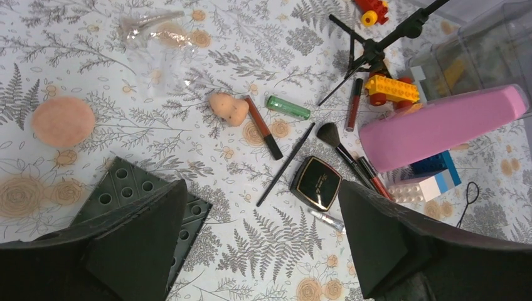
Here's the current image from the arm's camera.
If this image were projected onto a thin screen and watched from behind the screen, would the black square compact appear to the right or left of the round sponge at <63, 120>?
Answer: Left.
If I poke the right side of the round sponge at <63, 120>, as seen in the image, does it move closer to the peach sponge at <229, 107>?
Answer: No.
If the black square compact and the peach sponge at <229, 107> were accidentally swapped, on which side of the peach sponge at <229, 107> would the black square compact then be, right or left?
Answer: Left.
